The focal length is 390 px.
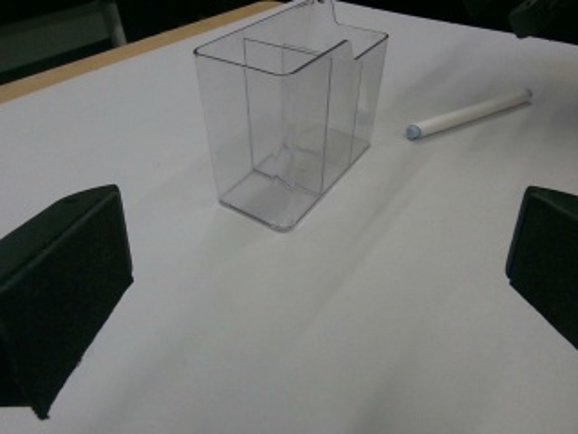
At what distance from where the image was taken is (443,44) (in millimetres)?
499

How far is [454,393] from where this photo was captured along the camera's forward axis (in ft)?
0.568

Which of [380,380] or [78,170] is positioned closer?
[380,380]

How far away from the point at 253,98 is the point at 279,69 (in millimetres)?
70

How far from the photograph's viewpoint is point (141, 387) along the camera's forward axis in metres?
0.178

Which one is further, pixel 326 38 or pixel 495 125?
pixel 495 125

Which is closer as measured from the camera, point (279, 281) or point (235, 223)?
point (279, 281)

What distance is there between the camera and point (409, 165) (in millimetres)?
303

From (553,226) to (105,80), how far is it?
0.457 m

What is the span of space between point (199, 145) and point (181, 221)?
0.309ft

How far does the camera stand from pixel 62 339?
2.42 inches

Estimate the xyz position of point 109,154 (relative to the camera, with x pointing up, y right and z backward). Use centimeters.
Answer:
(5.1, -14.7, -32.0)

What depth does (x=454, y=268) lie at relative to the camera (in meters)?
0.226

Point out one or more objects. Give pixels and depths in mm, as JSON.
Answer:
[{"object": "box", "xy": [289, 116], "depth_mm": 200}, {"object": "stick", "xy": [472, 113], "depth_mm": 346}]

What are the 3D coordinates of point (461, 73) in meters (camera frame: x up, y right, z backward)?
(0.159, 0.190, -0.431)

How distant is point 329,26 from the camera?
0.283 m

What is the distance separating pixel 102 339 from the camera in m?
0.197

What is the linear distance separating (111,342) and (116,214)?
0.480 ft
